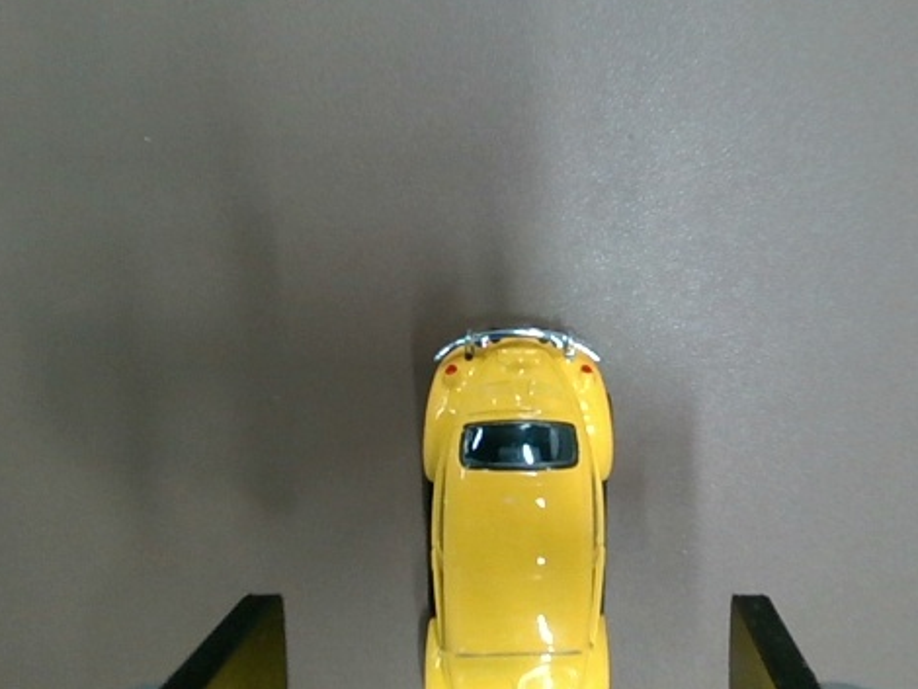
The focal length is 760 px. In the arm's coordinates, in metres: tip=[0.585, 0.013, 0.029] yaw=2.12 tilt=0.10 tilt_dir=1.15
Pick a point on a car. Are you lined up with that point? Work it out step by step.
Car: at (514, 551)
Going straight down, the gripper lands at: (509, 607)
Gap right in the picture ≈ 0.001 m
Gap up in the picture ≈ 0.012 m
Picture right, in the arm's axes = (cos(yaw), sin(yaw)) = (cos(2.12), sin(2.12)) = (-0.522, 0.853)
Picture up, in the arm's axes = (-sin(yaw), cos(yaw)) = (-0.853, -0.522)
Move = gap right * picture right + gap up * picture up = 0.001 * (-0.522, 0.853) + 0.012 * (-0.853, -0.522) = (-0.011, -0.005) m
Goal = tip + move = (0.585, 0.013) + (-0.011, -0.005) = (0.574, 0.008) m
Length of the move = sqrt((-0.011)^2 + (-0.005)^2) = 0.012 m
Lined up (within 0.02 m)? 0.012 < 0.02, so yes
